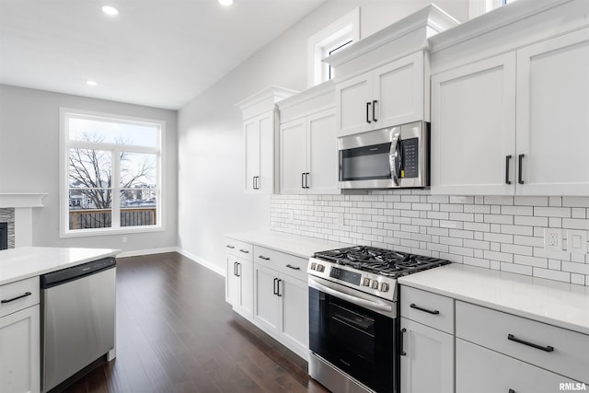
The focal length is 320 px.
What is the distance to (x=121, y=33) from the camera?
3.96 m

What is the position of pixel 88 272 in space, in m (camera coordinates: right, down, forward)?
(-1.58, 0.59, 2.44)

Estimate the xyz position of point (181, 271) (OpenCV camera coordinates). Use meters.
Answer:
(-2.05, 1.35, 5.75)

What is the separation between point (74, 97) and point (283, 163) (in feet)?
18.3

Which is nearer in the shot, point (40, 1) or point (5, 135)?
point (40, 1)

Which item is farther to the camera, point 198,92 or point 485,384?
point 198,92

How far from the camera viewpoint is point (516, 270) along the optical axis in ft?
6.28

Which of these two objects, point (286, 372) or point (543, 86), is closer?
point (543, 86)

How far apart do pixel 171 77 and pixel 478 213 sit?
523cm

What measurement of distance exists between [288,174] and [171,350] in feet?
6.56

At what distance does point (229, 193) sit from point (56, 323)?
10.7ft

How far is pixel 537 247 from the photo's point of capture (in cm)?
183

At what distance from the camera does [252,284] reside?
3232mm

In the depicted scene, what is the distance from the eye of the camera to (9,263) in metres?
2.27

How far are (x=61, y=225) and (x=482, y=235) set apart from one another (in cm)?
722

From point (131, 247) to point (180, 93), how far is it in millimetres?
3561

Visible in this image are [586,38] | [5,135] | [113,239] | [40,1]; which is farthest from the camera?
[113,239]

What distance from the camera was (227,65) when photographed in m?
5.03

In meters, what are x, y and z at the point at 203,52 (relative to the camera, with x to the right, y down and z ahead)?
(-1.29, -2.06, 4.51)

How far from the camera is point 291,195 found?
384cm

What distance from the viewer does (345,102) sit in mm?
2500

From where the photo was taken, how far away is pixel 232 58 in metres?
4.77

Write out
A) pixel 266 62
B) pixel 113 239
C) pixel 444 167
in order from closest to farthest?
pixel 444 167
pixel 266 62
pixel 113 239
